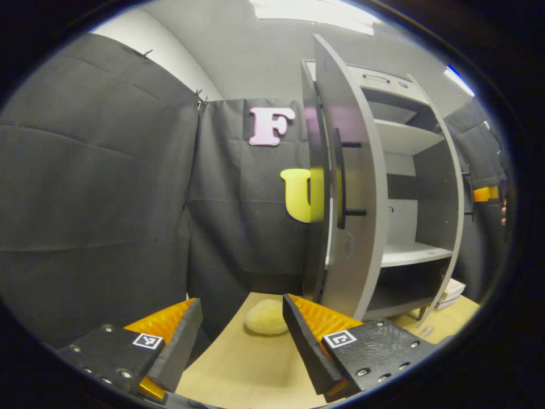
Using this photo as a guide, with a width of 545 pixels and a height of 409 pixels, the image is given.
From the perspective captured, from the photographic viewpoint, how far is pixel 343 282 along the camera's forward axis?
0.270 metres

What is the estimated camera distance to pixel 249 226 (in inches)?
35.87

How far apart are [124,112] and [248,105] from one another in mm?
803

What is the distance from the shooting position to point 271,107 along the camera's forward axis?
1.062 metres

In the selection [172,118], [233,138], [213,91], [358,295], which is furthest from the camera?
[213,91]

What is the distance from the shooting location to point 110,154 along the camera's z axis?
1.421 feet

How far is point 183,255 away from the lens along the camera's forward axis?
82.4 cm

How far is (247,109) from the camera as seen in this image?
1043 millimetres

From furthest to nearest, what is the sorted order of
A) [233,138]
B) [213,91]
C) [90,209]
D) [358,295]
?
[213,91] > [233,138] > [90,209] > [358,295]

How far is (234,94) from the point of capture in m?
2.438

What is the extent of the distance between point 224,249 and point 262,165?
0.554 m

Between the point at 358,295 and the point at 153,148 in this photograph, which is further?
the point at 153,148

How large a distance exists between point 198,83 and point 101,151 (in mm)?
1988

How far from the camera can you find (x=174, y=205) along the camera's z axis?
802 millimetres

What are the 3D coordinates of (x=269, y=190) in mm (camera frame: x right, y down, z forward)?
(-12, -85, 938)

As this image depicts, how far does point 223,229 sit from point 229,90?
105.26 inches

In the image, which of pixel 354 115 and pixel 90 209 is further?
pixel 90 209

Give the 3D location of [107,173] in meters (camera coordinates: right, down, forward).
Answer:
(-0.567, -0.131, 0.428)

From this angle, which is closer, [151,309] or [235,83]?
[151,309]

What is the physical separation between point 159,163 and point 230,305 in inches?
37.66

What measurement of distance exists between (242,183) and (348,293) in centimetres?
81.5

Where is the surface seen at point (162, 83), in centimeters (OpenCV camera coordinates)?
(-55.7, -77.5, 64.4)

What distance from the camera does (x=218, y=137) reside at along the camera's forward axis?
3.237 ft
